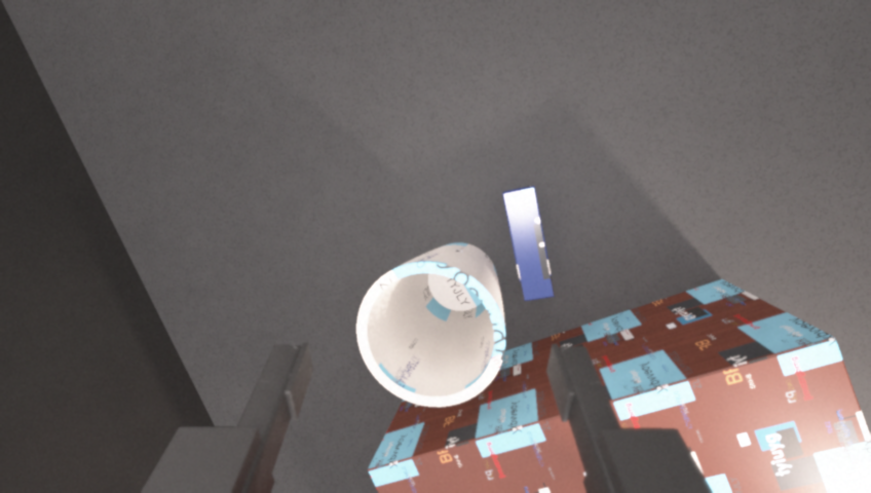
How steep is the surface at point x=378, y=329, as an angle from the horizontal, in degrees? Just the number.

87

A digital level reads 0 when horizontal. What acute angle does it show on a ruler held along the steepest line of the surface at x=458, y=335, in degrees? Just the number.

85

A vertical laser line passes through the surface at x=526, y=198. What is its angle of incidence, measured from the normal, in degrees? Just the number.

0

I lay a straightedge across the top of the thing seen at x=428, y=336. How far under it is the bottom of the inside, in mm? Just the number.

108

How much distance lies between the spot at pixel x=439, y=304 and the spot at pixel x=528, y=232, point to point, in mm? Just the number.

88

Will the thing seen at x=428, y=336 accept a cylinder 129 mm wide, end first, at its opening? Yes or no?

no

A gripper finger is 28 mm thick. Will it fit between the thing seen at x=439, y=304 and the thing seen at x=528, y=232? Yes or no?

no

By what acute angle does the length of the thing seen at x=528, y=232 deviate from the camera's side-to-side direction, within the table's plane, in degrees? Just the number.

77

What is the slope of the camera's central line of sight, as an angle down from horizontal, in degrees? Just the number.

75

